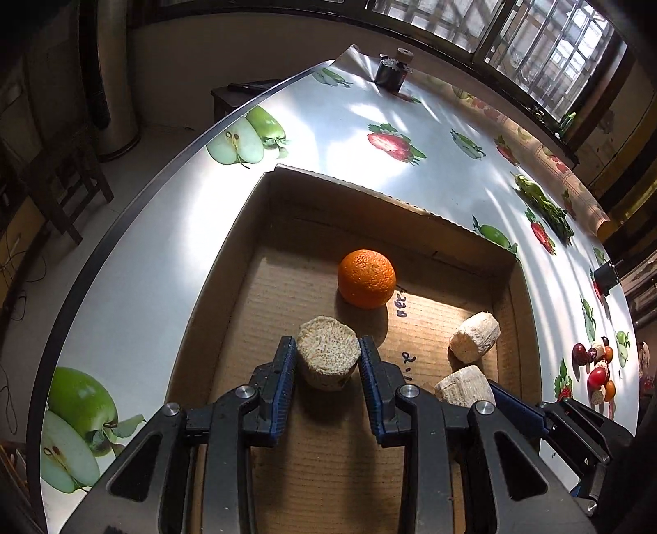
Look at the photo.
Query: Locate a cardboard box with one point.
Result: [230, 242]
Query: I need the width of the orange located at [366, 278]. Give it in cm.
Result: 3.3 cm.
